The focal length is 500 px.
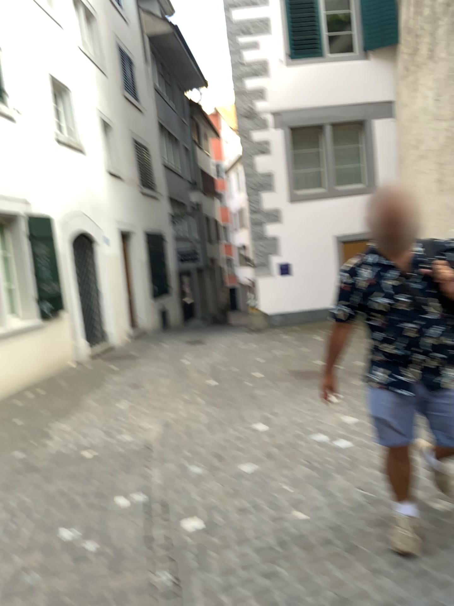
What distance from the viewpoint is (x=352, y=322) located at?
7.91ft

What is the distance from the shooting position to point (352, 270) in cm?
237

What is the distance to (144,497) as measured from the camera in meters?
3.36

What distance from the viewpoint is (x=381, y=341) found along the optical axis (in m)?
2.31

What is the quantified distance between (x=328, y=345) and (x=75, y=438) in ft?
10.6

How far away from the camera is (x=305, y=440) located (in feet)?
12.6

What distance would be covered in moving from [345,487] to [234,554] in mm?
841

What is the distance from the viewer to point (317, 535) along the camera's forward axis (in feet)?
8.32

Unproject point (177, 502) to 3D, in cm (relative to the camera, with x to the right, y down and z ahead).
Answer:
(-31, 130, 320)

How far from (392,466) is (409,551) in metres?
0.79

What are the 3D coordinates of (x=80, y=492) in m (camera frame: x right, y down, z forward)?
(-1.02, 1.38, 3.54)

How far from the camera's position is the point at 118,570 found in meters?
2.50

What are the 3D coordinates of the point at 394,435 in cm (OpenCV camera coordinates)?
(76, 63, 226)

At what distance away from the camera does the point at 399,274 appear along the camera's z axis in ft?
7.43

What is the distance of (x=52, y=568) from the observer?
258cm

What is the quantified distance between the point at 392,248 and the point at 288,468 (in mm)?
1794
